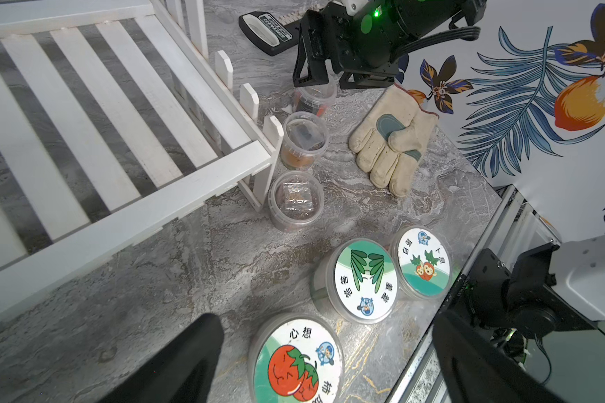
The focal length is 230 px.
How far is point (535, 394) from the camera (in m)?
0.057
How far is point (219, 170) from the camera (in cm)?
18.7
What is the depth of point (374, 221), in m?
0.385
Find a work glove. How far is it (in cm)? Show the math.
Position in the image: (389, 146)
Edges: (364, 118), (419, 160)
Apparent size = √((419 − 364)² + (160 − 118)²) = 69 px
Physical size ≈ 13.2 cm
Distance = focal length × physical size ÷ apparent size = 230 × 13.2 ÷ 69 = 44.0 cm
